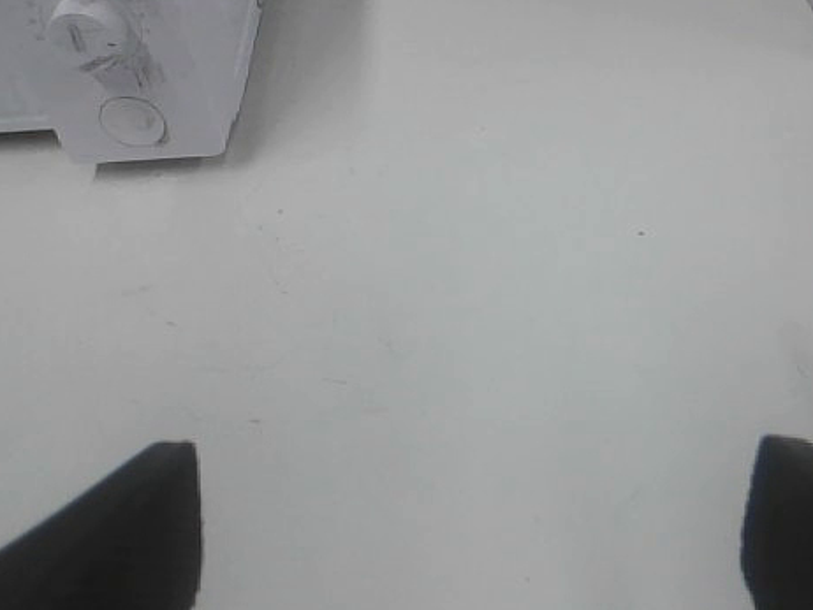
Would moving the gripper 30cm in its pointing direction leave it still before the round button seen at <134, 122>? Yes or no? Yes
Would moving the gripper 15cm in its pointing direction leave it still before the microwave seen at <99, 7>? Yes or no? Yes
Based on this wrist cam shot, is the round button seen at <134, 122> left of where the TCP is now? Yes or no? Yes
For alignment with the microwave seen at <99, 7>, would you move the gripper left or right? Left
